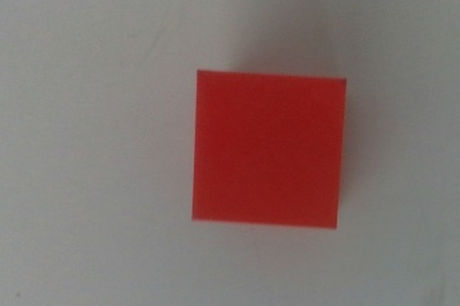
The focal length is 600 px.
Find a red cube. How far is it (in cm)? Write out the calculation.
Position in the image: (268, 116)
Endpoints: (263, 223), (271, 74)
Span in pixels = sqrt((271 - 263)^2 + (223 - 74)^2) = 149 px
Real span ≈ 4.7 cm
Distance = focal length * real span / span in pixels = 600 * 4.7 / 149 = 18.9 cm
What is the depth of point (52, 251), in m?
0.251
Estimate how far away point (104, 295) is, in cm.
25.3
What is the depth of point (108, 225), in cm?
25.0
